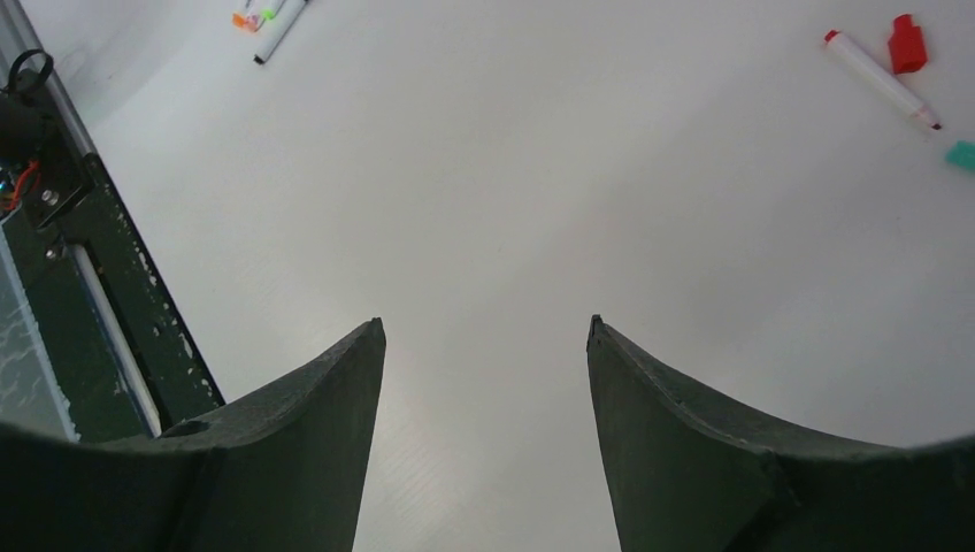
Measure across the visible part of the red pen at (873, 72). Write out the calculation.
Physical size ≈ 8.6 cm
Edge pixels: (828, 35), (940, 128)
Size in the image = √((940 - 828)² + (128 - 35)²) = 146 px
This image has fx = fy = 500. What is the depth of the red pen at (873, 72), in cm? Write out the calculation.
Distance = focal length × physical size / size in the image = 500 × 8.6 / 146 = 29.5 cm
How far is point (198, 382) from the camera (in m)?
0.38
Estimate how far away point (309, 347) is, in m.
0.36
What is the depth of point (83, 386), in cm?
40.7
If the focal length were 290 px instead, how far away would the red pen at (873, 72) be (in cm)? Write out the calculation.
Distance = focal length × physical size / size in the image = 290 × 8.6 / 146 = 17.1 cm
